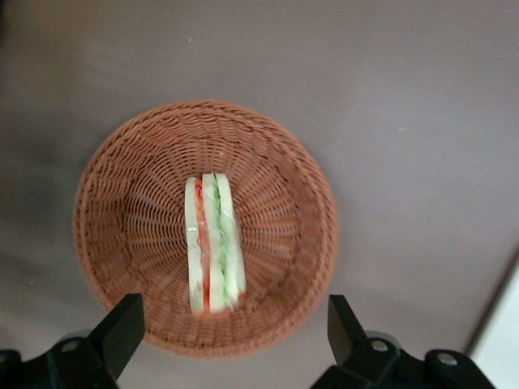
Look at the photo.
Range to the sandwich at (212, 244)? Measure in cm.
About 30cm.
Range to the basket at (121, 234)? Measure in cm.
About 39cm.
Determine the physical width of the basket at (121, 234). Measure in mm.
I'd say 289mm.
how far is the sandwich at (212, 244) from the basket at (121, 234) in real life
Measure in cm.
Somewhere around 15cm.
